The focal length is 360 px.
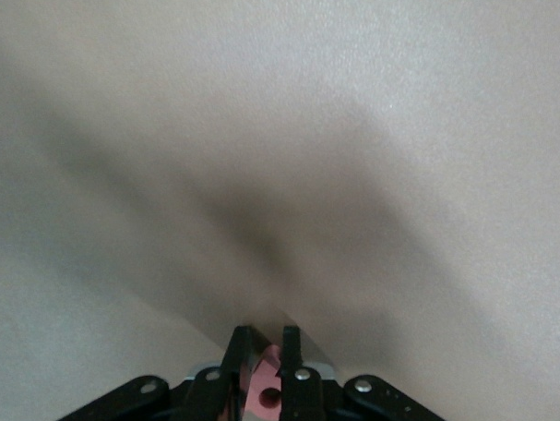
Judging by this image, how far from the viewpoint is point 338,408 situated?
0.351ft

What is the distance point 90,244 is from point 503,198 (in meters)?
0.170

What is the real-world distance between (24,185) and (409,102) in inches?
6.21

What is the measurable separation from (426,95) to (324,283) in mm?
83

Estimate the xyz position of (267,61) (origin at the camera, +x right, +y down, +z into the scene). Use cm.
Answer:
(-0.5, -5.4, 13.0)

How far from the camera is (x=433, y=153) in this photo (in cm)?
13.3

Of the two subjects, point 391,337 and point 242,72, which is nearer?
point 242,72

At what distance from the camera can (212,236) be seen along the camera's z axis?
0.149 m

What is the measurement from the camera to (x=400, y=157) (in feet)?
0.441

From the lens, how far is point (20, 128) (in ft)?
0.474

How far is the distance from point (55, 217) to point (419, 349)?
16.7 cm

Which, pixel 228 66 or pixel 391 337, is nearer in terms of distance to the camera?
pixel 228 66

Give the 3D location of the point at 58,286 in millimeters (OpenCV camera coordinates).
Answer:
(-99, 34, 162)

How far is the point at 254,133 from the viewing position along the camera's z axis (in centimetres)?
13.7

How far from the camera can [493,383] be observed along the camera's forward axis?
0.511ft

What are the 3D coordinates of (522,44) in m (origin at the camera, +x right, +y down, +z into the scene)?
(0.084, -0.057, 0.121)

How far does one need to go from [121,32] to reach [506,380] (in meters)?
0.214

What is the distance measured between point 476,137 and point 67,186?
6.39 inches

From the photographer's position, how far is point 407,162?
0.135m

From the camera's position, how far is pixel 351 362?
0.159 meters

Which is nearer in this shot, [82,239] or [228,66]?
[228,66]
